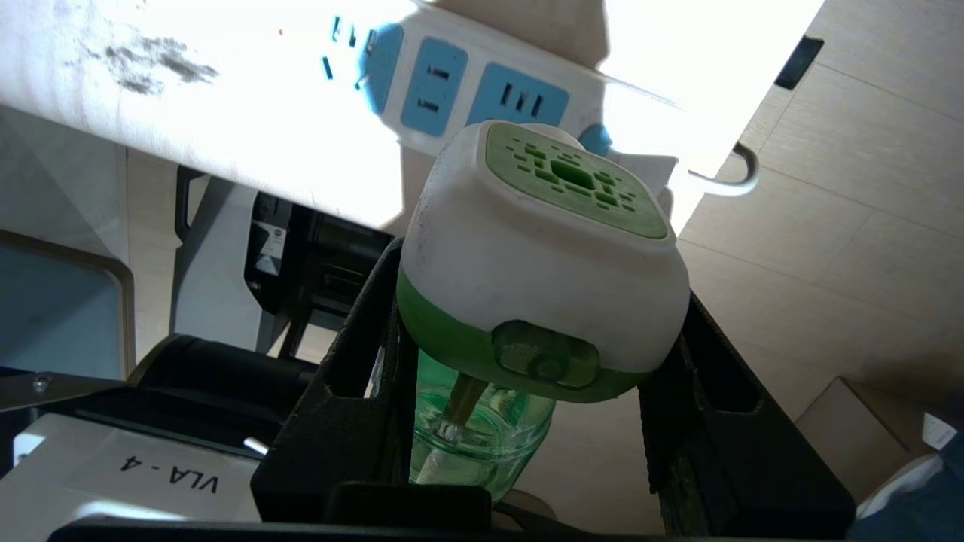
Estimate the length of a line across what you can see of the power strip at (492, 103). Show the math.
Actual span ≈ 16.5 cm
Opposite edges: (319, 36), (665, 171)
Span in the image = sqrt((665 - 319)^2 + (171 - 36)^2) = 371 px
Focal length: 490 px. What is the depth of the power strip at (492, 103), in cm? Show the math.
Depth = focal length * actual span / span in the image = 490 * 16.5 / 371 = 21.8 cm
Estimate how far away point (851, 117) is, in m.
0.962
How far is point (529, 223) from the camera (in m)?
0.085
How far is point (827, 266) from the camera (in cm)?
115.5
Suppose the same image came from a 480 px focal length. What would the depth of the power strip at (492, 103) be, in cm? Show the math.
Depth = focal length * actual span / span in the image = 480 * 16.5 / 371 = 21.3 cm
